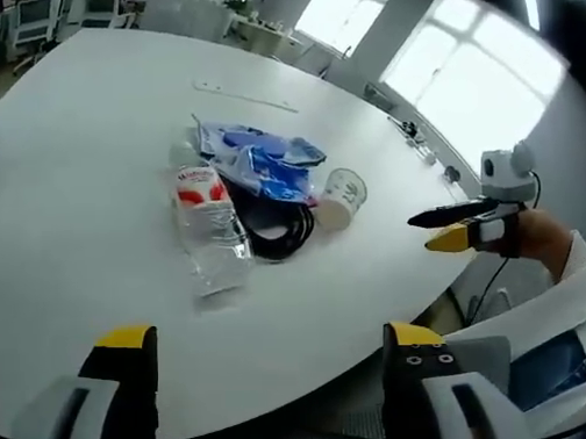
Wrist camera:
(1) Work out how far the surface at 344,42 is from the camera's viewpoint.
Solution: ~112.7in.
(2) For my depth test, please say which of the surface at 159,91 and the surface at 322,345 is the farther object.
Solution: The surface at 159,91.
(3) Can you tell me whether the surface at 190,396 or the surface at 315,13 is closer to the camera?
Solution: The surface at 190,396.
